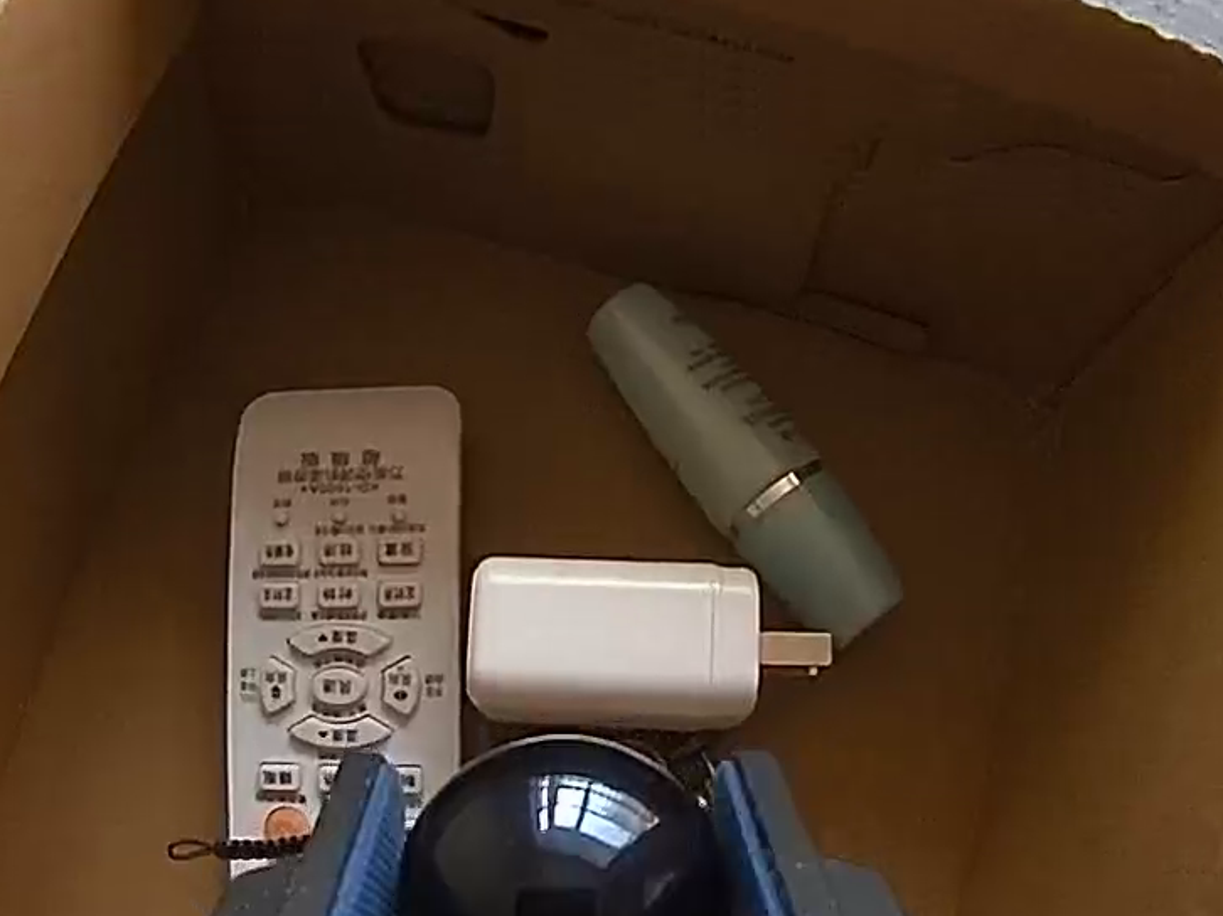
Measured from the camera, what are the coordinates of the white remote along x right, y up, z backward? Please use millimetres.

(-42, -16, -197)

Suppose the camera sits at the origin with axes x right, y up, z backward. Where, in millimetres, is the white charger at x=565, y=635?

(1, -21, -175)

